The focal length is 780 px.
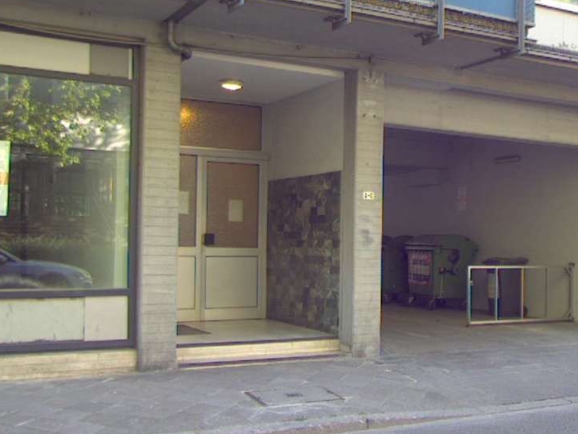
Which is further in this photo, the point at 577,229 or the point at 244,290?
the point at 577,229

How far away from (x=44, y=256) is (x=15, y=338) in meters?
5.52

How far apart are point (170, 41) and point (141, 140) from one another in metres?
1.04

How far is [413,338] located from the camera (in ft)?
33.6

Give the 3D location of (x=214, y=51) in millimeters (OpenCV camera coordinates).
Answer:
(-827, -1781, 8943)

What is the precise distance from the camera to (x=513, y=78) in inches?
413

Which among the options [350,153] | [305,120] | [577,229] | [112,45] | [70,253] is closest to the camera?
[112,45]

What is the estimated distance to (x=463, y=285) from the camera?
15331 millimetres

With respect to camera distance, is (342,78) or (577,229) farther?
(577,229)

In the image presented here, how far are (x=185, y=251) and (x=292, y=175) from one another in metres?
1.83

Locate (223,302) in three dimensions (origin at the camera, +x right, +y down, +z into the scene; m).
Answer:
(-0.92, 1.19, 11.34)

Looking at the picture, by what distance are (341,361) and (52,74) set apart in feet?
13.8

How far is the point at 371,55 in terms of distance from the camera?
959 cm

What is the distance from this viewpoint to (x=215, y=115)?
11.3 meters

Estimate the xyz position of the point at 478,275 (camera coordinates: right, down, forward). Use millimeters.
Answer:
(3830, 1146, 15481)

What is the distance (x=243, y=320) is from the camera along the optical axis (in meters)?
11.4

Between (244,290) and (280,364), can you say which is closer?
(280,364)

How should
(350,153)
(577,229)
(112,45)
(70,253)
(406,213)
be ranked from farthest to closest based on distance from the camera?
(406,213) > (577,229) > (70,253) > (350,153) > (112,45)

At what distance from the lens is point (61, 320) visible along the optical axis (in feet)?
26.4

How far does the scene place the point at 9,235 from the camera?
18043 mm

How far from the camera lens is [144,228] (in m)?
8.31

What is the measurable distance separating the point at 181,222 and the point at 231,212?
744mm

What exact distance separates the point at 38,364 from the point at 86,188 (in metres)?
2.62
